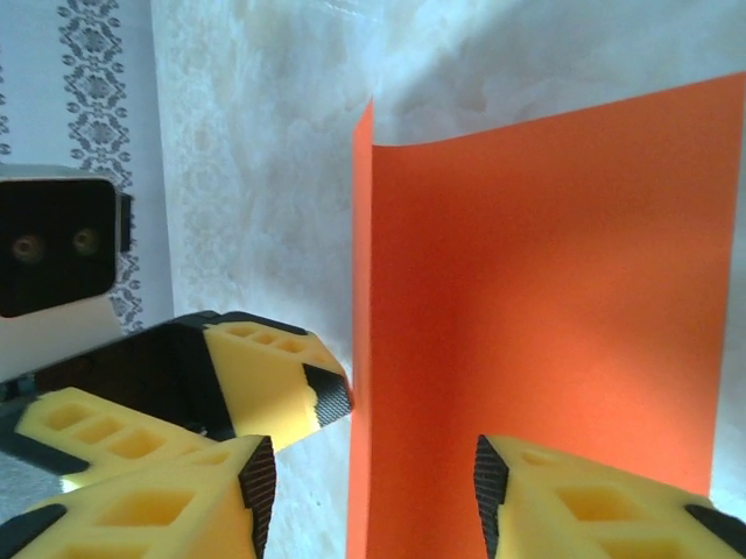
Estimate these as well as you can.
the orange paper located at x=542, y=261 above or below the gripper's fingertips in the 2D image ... above
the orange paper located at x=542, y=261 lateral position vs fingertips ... 5cm right
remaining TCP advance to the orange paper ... 5cm
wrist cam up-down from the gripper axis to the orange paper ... 2cm up
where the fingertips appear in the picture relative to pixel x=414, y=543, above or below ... above
